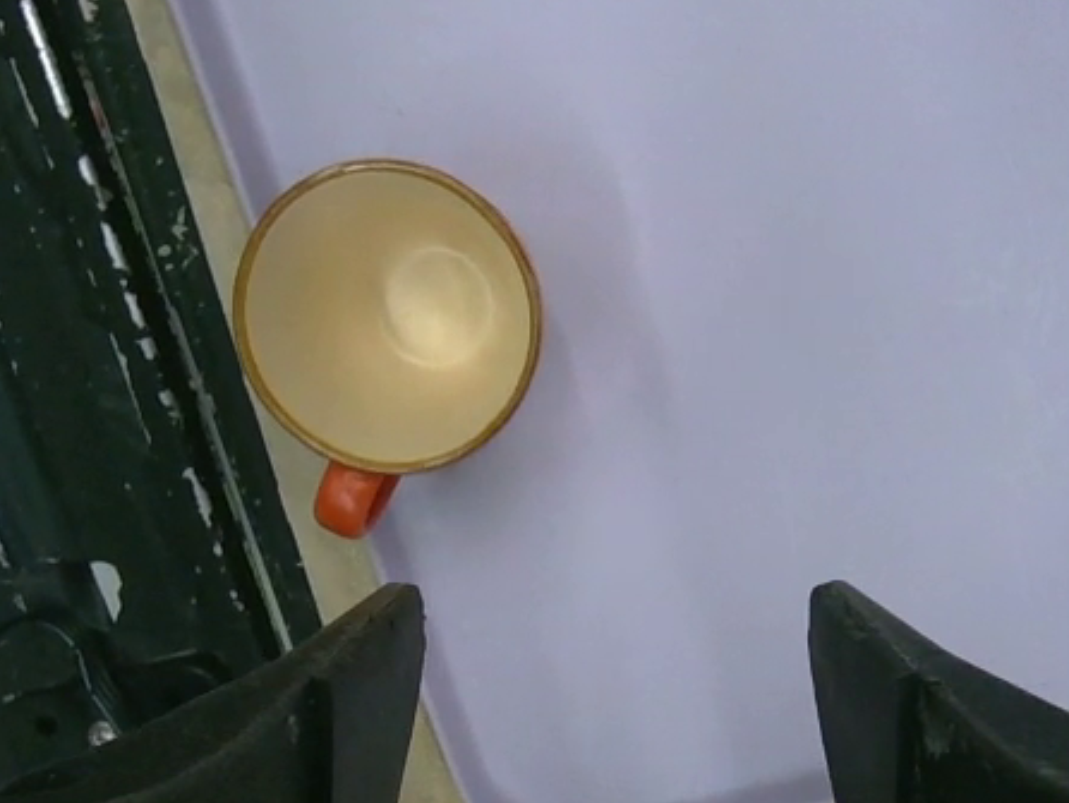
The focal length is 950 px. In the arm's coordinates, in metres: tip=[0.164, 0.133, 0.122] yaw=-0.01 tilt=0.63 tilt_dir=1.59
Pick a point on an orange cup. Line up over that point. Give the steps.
Orange cup: pixel (384, 284)
Spot straight below the gripper: (628, 447)
Gap right in the picture ≈ -0.061 m
Gap up in the picture ≈ 0.045 m
Picture right, in the arm's axes = (cos(yaw), sin(yaw)) = (cos(-0.01), sin(-0.01)) = (1.000, -0.010)
Picture up, in the arm's axes = (-sin(yaw), cos(yaw)) = (0.010, 1.000)
Move = gap right × picture right + gap up × picture up = -0.061 × (1.000, -0.010) + 0.045 × (0.010, 1.000) = (-0.061, 0.046) m
Goal = tip + move = (0.164, 0.133) + (-0.061, 0.046) = (0.103, 0.179) m
Distance to move = √((-0.061)² + 0.046²) = 0.076 m
Already lined up (within 0.02 m)? 0.076 ≥ 0.02, so no
